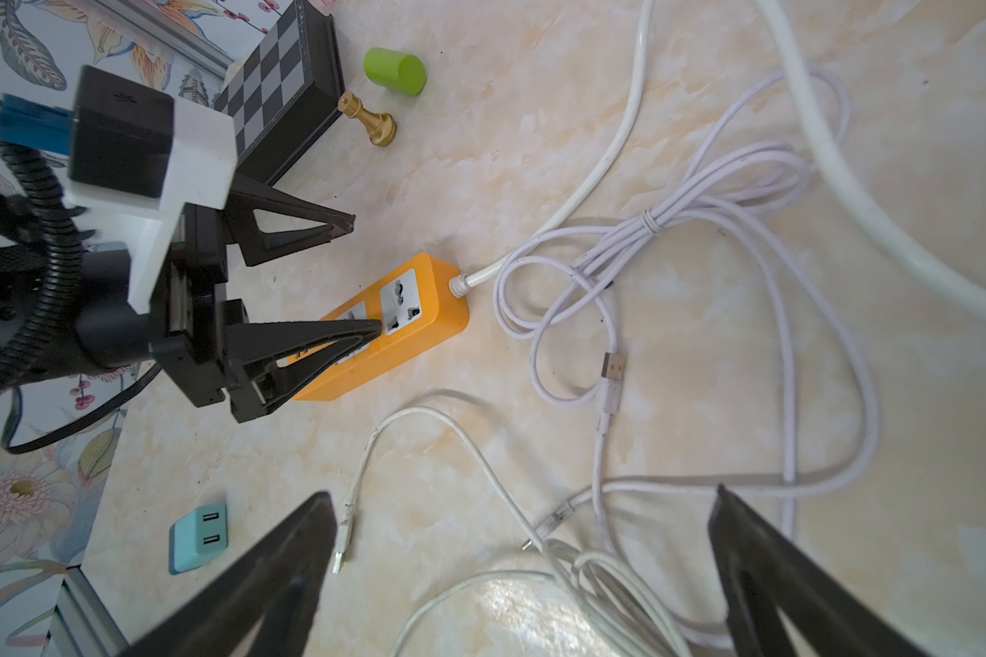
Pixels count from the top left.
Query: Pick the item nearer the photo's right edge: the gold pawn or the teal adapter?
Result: The gold pawn.
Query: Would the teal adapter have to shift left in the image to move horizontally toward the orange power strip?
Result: No.
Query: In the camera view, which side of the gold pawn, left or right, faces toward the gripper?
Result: Right.
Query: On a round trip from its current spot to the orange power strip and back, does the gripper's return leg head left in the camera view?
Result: No.
